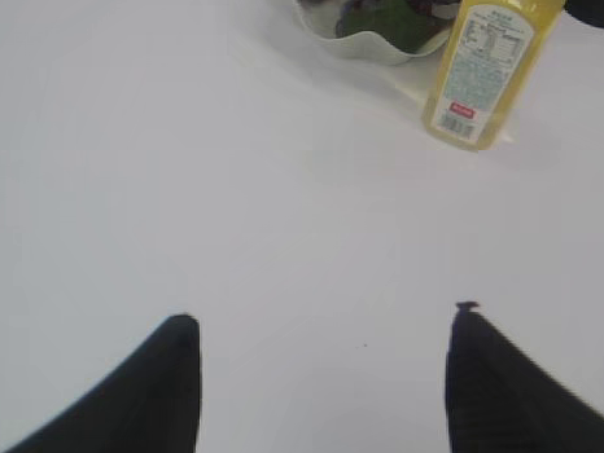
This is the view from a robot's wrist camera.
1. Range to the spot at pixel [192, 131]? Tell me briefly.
Roughly 0.468m.
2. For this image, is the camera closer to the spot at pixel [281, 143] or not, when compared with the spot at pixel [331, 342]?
nope
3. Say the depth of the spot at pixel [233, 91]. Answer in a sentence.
The camera is 0.493m from the spot at pixel [233, 91].
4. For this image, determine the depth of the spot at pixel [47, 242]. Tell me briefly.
0.409m.
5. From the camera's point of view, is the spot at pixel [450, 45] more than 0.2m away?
yep
